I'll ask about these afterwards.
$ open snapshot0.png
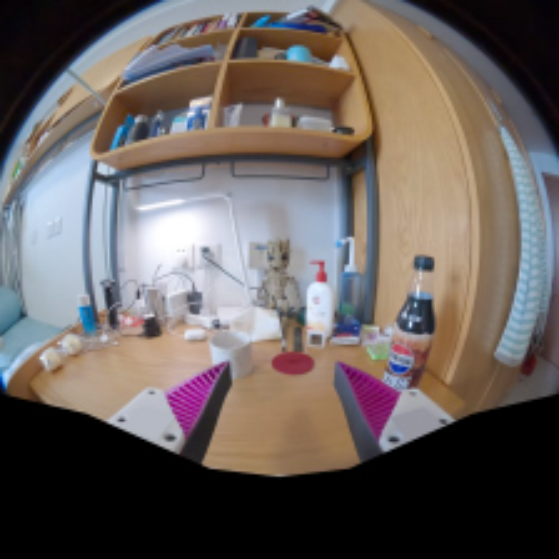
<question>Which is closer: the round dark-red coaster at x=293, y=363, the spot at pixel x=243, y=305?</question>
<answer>the round dark-red coaster at x=293, y=363</answer>
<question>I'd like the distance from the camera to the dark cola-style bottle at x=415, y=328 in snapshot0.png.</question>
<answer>22.6 centimeters</answer>
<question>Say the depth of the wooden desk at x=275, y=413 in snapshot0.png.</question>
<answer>28.9 centimeters</answer>
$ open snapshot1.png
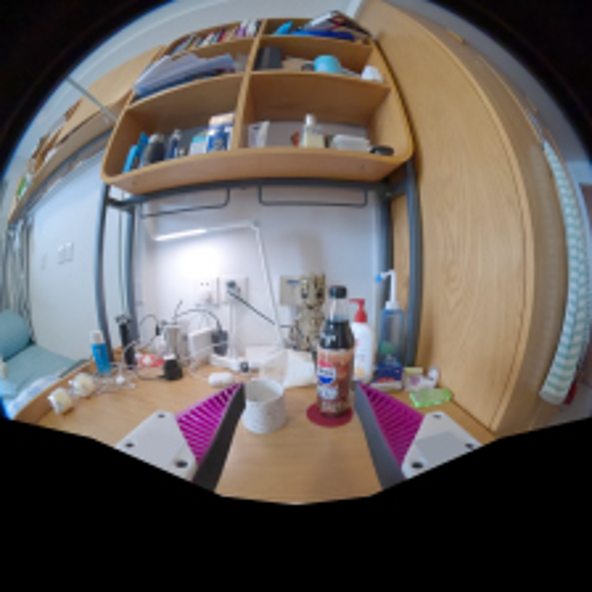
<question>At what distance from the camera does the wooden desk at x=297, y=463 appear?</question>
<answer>26.7 centimeters</answer>
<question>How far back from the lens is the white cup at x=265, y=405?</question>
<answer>32.9 centimeters</answer>
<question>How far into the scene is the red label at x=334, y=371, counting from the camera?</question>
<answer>36.4 centimeters</answer>
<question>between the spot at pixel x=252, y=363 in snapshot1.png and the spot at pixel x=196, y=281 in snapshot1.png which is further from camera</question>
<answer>the spot at pixel x=196, y=281 in snapshot1.png</answer>
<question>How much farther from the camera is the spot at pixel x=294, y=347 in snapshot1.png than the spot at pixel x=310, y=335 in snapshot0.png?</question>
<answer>11.7 centimeters</answer>
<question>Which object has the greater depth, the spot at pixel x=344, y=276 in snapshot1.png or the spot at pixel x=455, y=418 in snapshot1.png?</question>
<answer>the spot at pixel x=344, y=276 in snapshot1.png</answer>
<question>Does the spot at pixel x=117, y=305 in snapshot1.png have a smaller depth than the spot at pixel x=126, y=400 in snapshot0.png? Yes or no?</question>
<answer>no</answer>
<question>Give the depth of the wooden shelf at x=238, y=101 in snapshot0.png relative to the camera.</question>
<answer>60.1 centimeters</answer>
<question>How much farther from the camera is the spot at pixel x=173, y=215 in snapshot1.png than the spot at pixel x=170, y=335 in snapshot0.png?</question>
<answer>12.6 centimeters</answer>
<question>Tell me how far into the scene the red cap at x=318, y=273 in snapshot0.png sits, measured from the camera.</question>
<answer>54.0 centimeters</answer>
